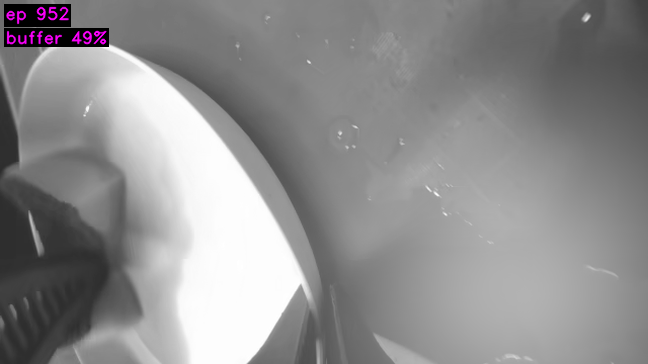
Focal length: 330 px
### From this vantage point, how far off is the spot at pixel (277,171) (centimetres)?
10.1

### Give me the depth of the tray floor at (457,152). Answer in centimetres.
7.1

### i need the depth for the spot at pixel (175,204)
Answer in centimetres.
13.4

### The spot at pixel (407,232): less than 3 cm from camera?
Nope

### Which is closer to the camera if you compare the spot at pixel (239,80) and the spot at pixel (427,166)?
spot at pixel (427,166)

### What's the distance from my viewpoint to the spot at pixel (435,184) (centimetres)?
7.5

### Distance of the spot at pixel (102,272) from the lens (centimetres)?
16.2

